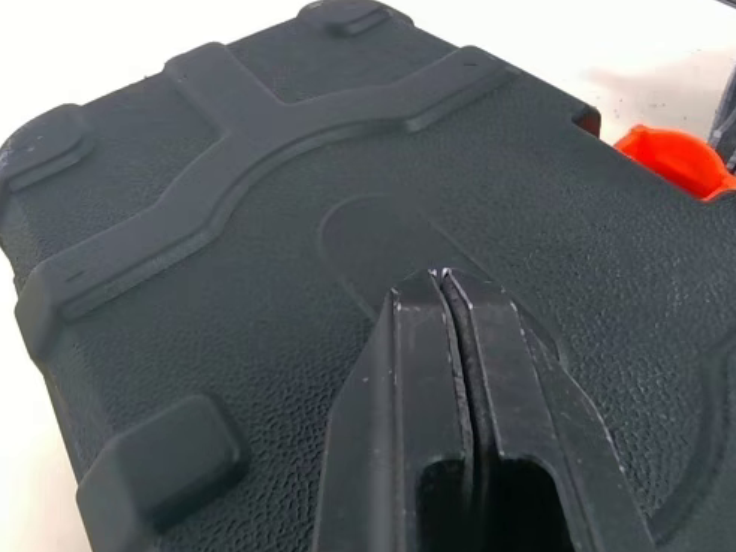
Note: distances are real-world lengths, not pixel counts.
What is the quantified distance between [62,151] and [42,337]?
5.7 centimetres

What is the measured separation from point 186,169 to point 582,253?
0.096 metres

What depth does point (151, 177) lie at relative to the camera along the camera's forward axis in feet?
0.487

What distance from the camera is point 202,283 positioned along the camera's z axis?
0.409 feet

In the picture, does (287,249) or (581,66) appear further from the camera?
(581,66)

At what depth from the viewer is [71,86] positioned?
267 mm

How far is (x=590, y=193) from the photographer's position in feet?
0.423

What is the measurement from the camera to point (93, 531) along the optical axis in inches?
4.03

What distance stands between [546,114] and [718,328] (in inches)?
2.71

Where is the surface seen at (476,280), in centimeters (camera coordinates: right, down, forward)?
(1.6, 0.1, 8.5)

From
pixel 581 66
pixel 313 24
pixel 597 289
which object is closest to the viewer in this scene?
pixel 597 289

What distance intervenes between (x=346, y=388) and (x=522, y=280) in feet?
0.194

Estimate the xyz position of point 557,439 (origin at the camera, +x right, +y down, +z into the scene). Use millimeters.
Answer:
(19, 17, 60)

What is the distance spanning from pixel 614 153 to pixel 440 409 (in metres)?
0.100

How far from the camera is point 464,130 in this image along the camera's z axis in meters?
0.146

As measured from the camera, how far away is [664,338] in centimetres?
10.5

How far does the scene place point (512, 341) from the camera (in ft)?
0.230

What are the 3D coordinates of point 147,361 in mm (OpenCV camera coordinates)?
(-42, 16, 115)

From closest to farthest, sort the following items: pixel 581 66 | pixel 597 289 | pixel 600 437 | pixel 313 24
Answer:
pixel 600 437 < pixel 597 289 < pixel 313 24 < pixel 581 66

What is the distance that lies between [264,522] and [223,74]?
126 mm

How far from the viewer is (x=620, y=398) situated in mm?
99

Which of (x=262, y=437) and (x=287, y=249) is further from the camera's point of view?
(x=287, y=249)
